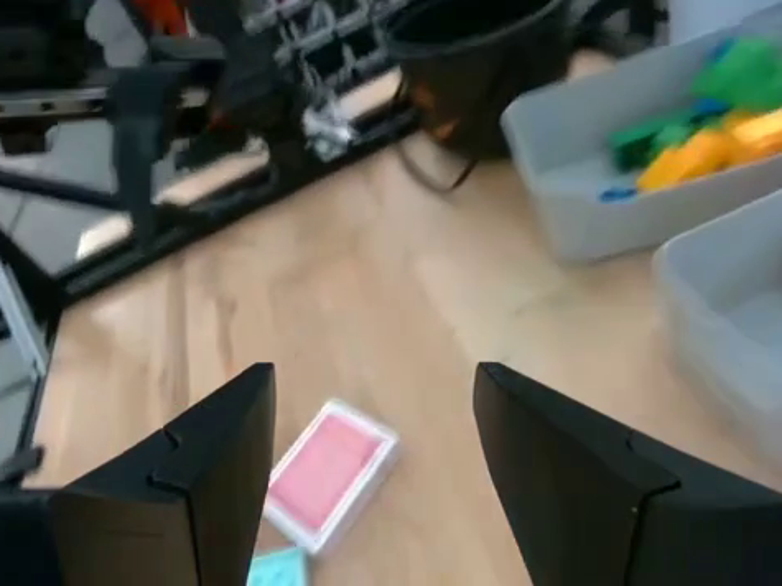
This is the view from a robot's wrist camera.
Given the blue block at (275, 562), is the red-backed card deck at (330, 471) down or up from it in the picture?
(a) down
(b) up
b
Which side of the blue block at (275, 562) are the gripper jaws on in the image, right or left?
(a) right
(b) left
a
Would advancing the gripper 100 millimetres along its pointing direction leave the fingertips short of the point level with the blue block at (275, 562)?
(a) No
(b) Yes
b
If the camera-carrying gripper advances 300 millimetres, do the fingertips travel past the point even with the red-backed card deck at (330, 471)?
(a) Yes
(b) No
a
